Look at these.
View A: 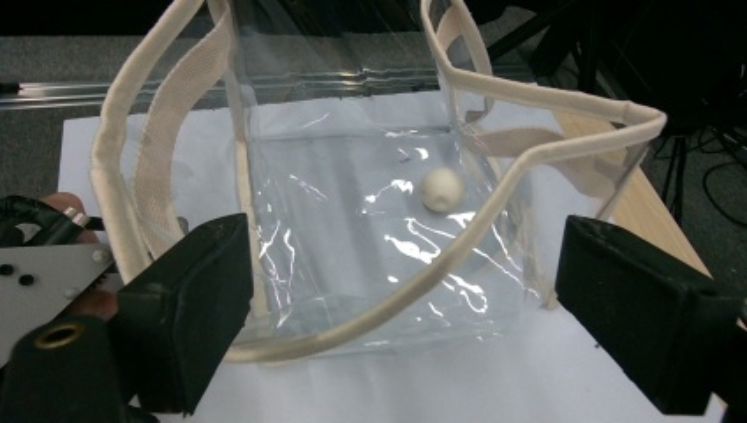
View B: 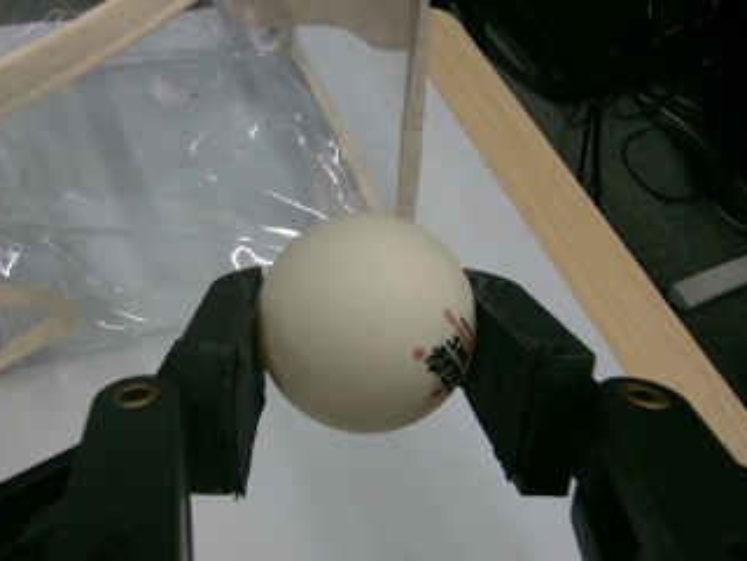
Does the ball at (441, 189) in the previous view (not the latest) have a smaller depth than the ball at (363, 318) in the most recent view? no
